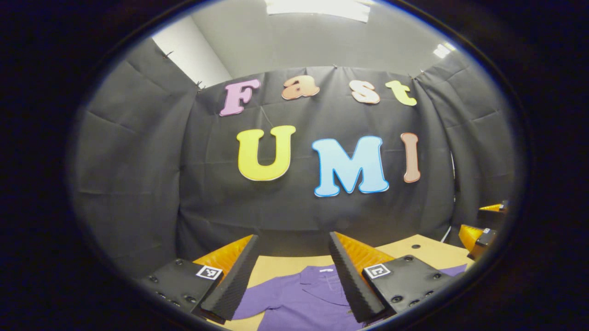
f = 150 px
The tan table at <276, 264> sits 574 millimeters from the camera.
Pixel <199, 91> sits 1116 millimeters from the camera.
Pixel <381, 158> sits 691 millimeters from the camera.
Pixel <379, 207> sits 661 millimeters from the camera.
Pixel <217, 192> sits 816 millimeters from the camera.
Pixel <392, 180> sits 670 millimeters from the camera.
